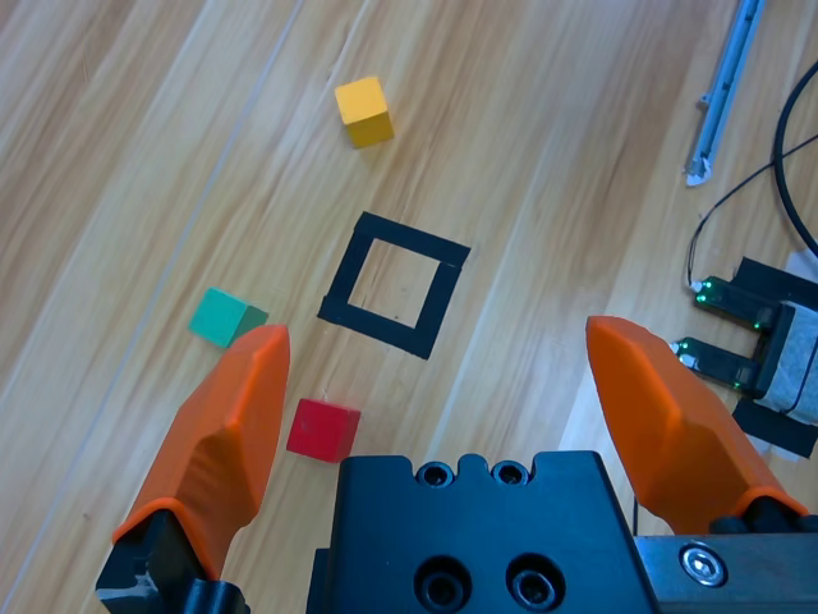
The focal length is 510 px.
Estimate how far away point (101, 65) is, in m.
0.528
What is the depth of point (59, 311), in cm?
47.3
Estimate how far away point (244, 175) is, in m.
0.474
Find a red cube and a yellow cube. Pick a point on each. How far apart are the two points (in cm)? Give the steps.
Red cube: at (322, 434), depth ≈ 37.0 cm
Yellow cube: at (362, 102), depth ≈ 42.5 cm
Difference in the image plane ≈ 26.8 cm
Depth difference = 42.5 − 37.0 = 5.5 cm
Distance = √(difference in the image plane² + depth difference²) = √(26.8² + 5.5²) = 27.4 cm
